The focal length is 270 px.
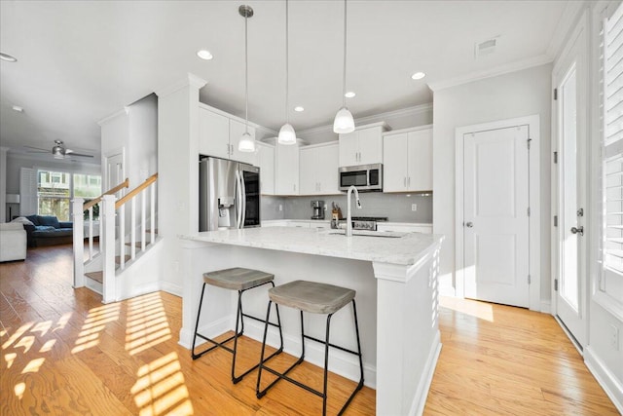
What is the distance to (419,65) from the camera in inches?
118

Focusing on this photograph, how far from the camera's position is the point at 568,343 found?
216 centimetres

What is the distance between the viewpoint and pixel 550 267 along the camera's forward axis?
2.76 meters

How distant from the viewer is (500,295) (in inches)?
118

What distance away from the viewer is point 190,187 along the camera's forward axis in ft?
10.6

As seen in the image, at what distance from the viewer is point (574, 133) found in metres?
2.35

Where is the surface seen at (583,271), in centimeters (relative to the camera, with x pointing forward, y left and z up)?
(194, -194, -45)

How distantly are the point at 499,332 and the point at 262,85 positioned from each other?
3.64m

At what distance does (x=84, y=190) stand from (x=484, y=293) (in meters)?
11.8

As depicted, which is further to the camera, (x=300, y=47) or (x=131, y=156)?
(x=131, y=156)

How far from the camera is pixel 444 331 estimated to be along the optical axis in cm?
238

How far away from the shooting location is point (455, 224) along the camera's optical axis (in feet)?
10.6

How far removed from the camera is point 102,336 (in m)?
2.25

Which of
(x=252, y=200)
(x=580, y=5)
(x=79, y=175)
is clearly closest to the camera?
(x=580, y=5)

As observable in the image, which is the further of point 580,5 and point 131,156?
point 131,156

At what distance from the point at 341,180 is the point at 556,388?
344 cm

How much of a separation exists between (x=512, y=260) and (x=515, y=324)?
722mm

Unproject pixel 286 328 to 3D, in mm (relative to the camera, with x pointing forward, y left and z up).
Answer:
(1995, 182, -885)

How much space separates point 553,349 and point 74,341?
3728 mm

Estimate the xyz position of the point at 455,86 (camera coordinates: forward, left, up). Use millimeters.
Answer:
(3260, -1721, 1458)

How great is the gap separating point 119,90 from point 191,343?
3.49m

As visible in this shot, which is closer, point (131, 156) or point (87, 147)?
point (131, 156)

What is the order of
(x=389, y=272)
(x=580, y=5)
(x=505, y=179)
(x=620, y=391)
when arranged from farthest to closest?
(x=505, y=179), (x=580, y=5), (x=620, y=391), (x=389, y=272)
